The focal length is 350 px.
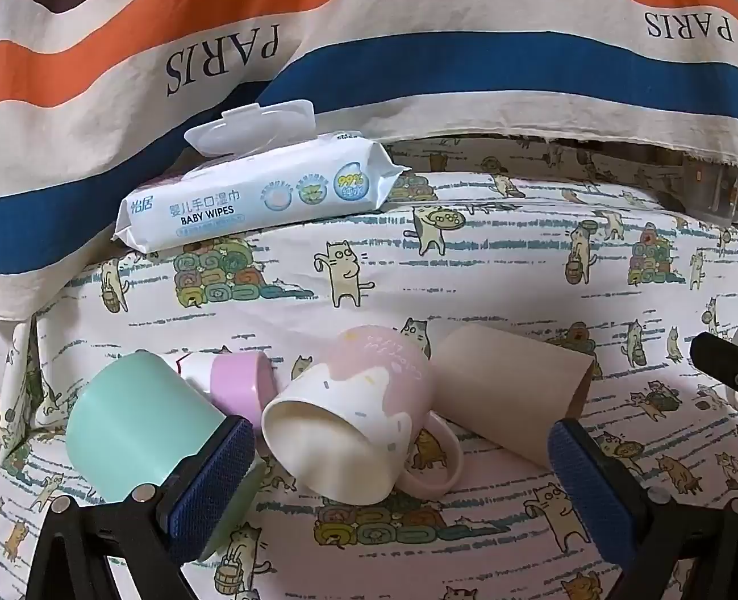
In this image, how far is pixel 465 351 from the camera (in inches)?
8.88

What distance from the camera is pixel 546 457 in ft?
0.600

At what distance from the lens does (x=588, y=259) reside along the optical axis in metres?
0.255

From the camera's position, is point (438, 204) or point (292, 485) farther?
point (438, 204)

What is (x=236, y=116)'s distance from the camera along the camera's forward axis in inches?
8.55

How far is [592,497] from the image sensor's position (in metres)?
0.061

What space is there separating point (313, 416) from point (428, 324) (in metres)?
0.127

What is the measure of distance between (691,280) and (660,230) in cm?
9.2

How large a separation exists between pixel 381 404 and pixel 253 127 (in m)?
0.217

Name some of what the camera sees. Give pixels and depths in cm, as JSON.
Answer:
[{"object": "tan cup", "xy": [508, 386], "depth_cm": 19.7}, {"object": "mint cup", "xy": [134, 426], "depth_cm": 13.1}, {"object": "pink-and-white mug", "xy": [355, 415], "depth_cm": 15.6}, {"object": "small lilac cup", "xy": [242, 386], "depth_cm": 22.0}]

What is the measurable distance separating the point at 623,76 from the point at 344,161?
306 millimetres

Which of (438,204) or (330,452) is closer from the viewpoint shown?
(330,452)

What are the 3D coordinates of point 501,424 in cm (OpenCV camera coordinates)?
(8.4, 7.9, 20.0)

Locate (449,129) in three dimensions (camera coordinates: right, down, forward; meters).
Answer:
(0.073, -0.161, 0.295)

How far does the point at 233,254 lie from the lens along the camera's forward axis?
0.242m

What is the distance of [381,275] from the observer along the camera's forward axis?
253mm

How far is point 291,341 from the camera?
0.889ft
